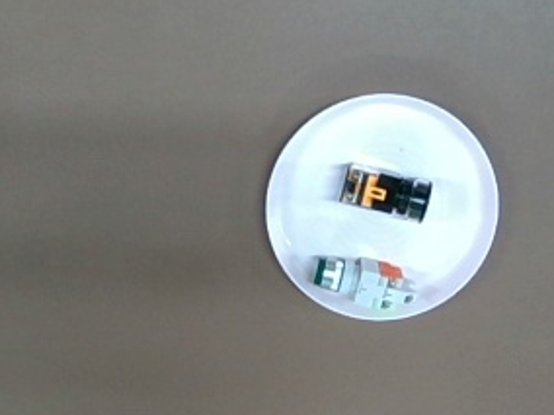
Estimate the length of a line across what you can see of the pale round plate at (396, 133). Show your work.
Actual size ≈ 18.6 cm
Edge pixels: (266, 206), (498, 206)
Size in the image = 498 - 266 = 232 px
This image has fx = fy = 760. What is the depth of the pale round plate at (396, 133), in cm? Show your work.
Depth = focal length * actual size / size in the image = 760 * 18.6 / 232 = 60.9 cm
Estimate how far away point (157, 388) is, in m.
0.657
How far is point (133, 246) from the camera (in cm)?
63.0
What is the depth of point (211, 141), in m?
0.610
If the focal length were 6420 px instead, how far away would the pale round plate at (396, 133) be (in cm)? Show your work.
Depth = focal length * actual size / size in the image = 6420 * 18.6 / 232 = 514.7 cm
